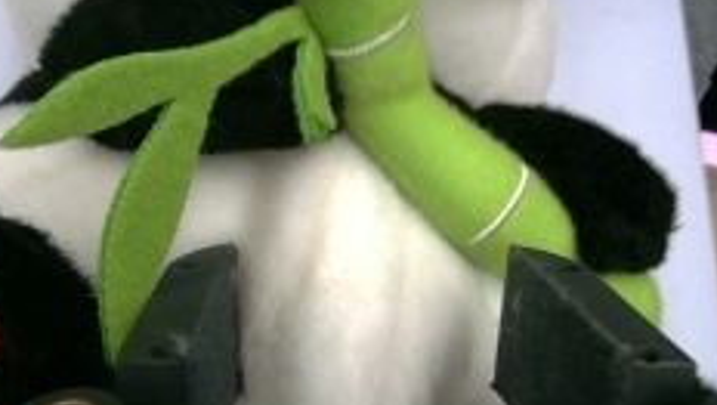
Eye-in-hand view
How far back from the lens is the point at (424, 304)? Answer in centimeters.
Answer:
9.9
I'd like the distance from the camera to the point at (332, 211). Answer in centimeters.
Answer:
10.2
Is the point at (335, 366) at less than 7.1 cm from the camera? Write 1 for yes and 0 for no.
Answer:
0
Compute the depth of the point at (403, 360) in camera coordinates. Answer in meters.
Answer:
0.096
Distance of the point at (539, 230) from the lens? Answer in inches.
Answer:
4.2
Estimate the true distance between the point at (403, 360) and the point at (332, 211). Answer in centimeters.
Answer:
2.5
